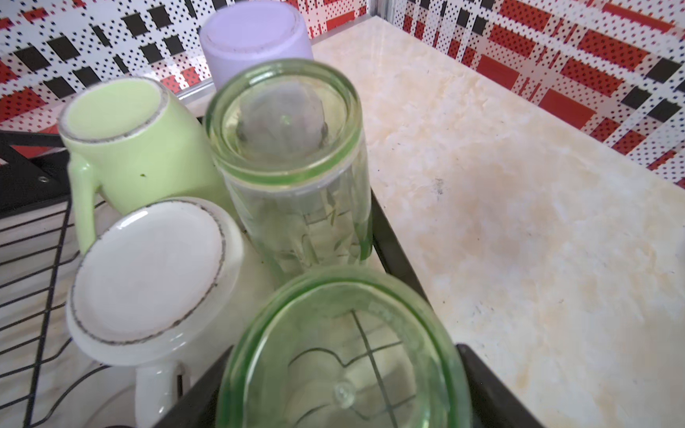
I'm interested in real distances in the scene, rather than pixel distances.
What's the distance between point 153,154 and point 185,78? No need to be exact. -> I get 32 cm.
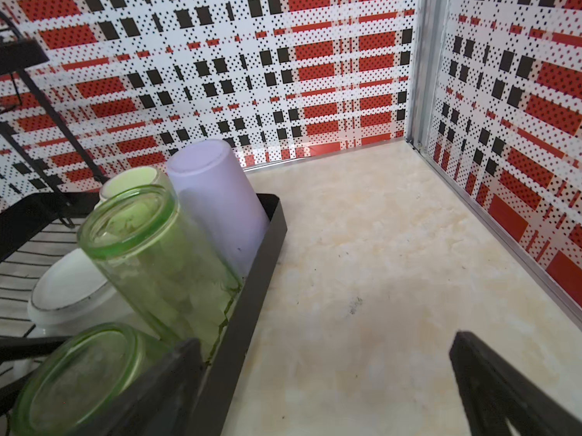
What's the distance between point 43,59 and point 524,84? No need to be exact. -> I get 52 cm.
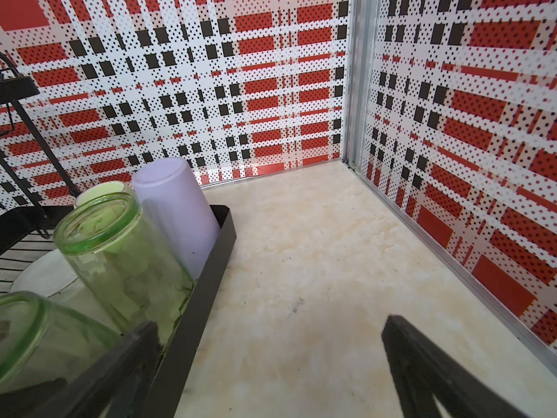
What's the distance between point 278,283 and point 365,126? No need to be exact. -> I get 38 cm.
